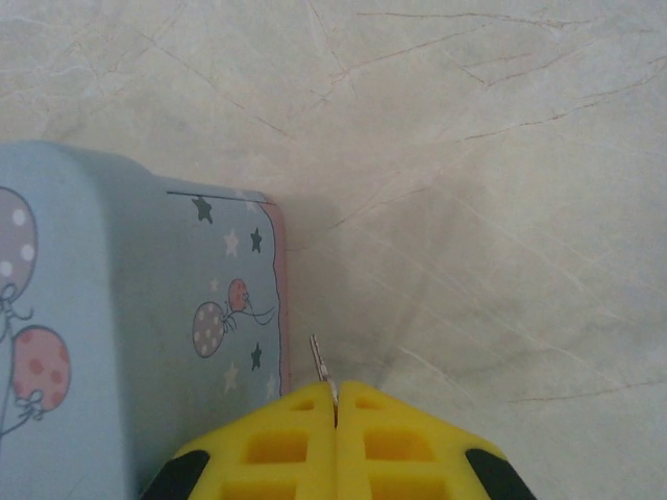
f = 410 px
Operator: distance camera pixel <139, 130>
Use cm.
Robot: Roughly 13.9 centimetres.
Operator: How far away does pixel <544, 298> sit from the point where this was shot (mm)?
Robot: It's roughly 112 millimetres from the lens.
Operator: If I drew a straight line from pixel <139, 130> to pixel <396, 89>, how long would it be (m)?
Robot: It's about 0.087 metres.
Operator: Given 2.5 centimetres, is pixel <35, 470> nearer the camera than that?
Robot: No.
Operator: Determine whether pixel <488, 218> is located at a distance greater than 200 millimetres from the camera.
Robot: No.
